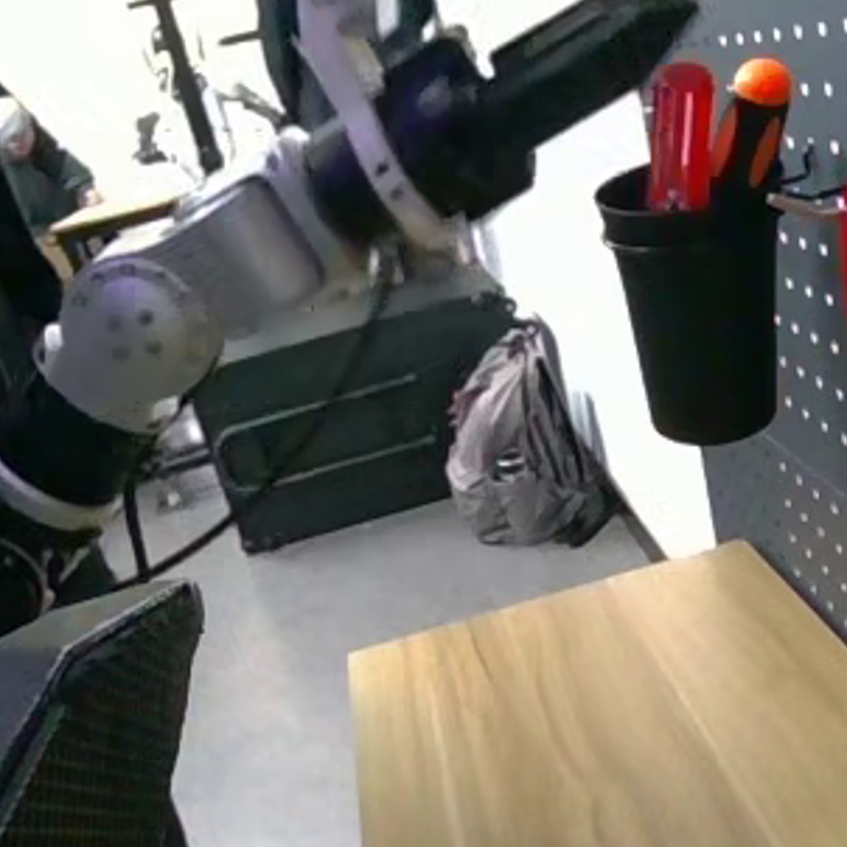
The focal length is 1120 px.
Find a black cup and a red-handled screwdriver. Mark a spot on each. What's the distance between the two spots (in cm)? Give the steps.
Black cup: at (696, 295), depth ≈ 45.0 cm
Red-handled screwdriver: at (677, 130), depth ≈ 41.8 cm
Gap in the image plane ≈ 5.8 cm
Depth gap = 45.0 - 41.8 = 3.2 cm
Total distance = √(gap in the image plane² + depth gap²) = √(5.8² + 3.2²) = 6.6 cm
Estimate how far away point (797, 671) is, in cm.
61.5
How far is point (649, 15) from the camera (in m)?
0.38
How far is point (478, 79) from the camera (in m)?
0.40
